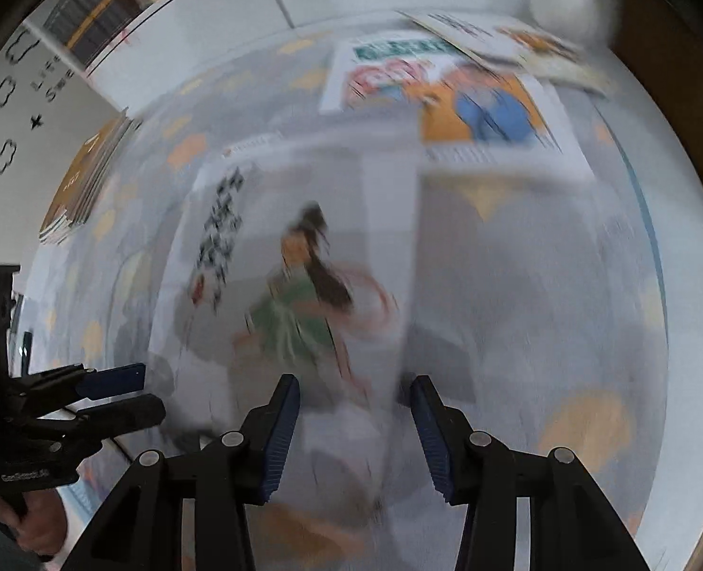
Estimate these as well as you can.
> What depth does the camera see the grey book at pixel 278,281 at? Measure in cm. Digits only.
14.7
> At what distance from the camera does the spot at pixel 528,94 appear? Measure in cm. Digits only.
14.0
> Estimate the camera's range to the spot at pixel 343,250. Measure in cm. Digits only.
14.5
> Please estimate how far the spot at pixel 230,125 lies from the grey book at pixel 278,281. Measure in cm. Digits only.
18.0
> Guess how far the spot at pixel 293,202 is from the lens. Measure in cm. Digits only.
16.2
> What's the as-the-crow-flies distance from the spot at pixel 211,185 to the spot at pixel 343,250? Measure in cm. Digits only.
12.8
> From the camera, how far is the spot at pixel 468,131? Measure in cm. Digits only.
14.1
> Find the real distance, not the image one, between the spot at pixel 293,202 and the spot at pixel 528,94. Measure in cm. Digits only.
17.5
